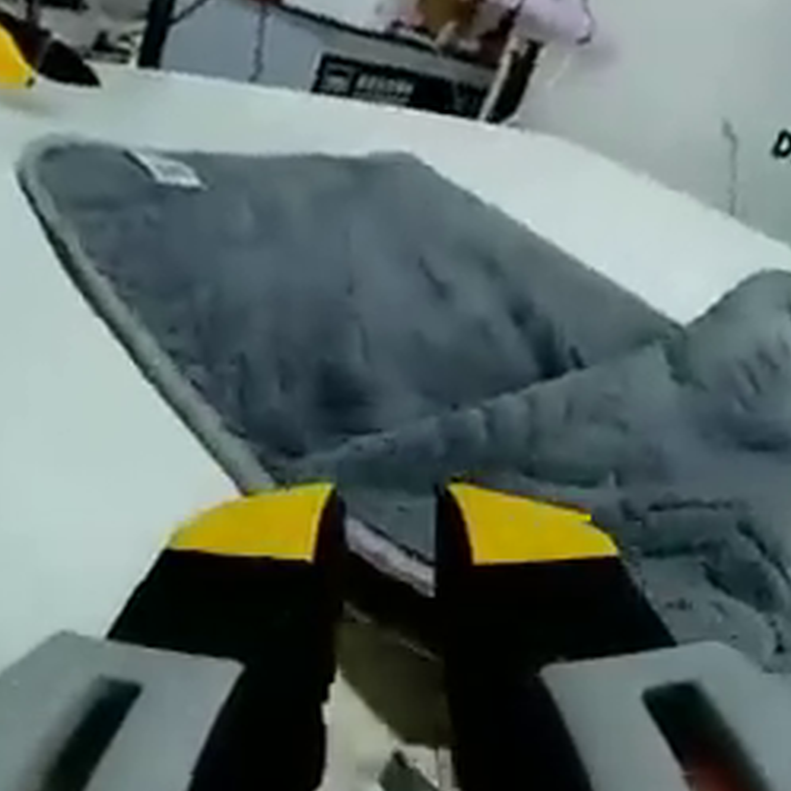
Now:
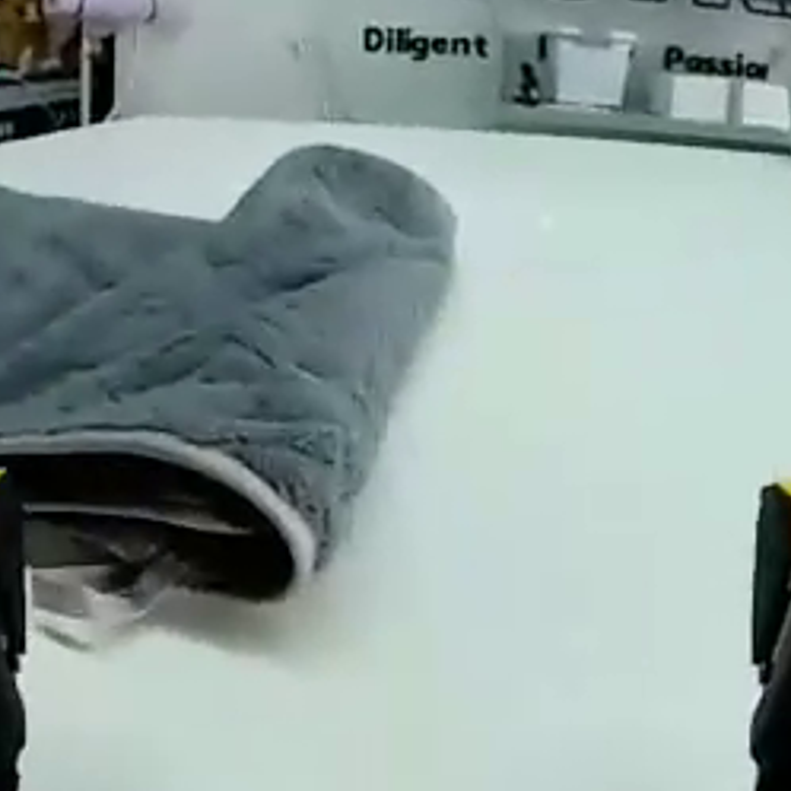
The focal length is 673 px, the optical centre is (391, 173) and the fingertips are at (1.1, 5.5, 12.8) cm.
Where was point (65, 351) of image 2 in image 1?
[516, 442]
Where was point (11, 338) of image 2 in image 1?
[433, 379]
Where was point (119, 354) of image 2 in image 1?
[584, 479]
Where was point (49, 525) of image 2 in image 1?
[417, 670]
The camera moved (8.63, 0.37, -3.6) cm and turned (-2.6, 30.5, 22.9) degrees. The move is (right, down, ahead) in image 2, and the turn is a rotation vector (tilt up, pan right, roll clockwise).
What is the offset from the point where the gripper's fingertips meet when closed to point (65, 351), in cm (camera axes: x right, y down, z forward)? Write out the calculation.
Same point in image 1: (516, 442)
Lens distortion: too large to triangulate
Depth by eye ~ 22.3 cm
Right of the camera ~ -12.1 cm
Down from the camera ~ 6.6 cm
Offset = (right, down, depth) - fingertips = (-12.1, 6.6, 22.3) - (1.1, 5.5, 12.8) = (-13.2, 1.1, 9.5) cm
Between the fingers? no
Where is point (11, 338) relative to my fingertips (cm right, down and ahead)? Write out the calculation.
Same point in image 1: (433, 379)
Lens distortion: too large to triangulate
Depth by eye ~ 26.5 cm
Right of the camera ~ -17.3 cm
Down from the camera ~ 7.5 cm
Offset = (right, down, depth) - fingertips = (-17.3, 7.5, 26.5) - (1.1, 5.5, 12.8) = (-18.4, 2.0, 13.7) cm
Between the fingers? no
